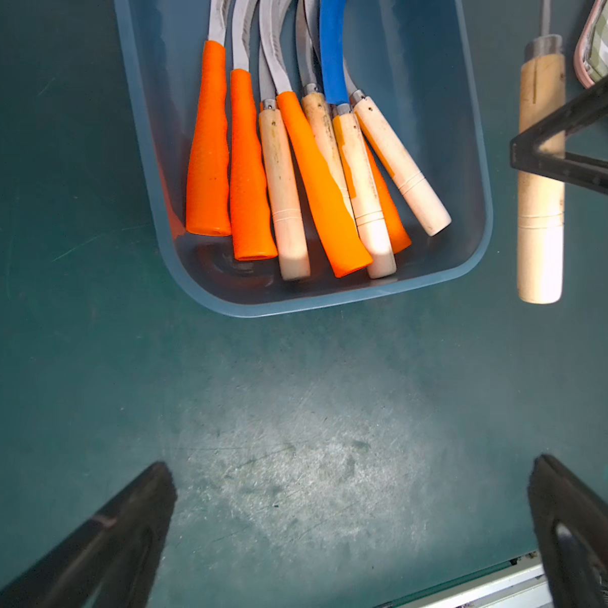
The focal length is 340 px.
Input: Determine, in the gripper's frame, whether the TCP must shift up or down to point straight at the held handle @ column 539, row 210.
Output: Up
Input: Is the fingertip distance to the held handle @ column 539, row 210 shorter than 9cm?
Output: No
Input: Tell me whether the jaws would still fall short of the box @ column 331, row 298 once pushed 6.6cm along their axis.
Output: Yes
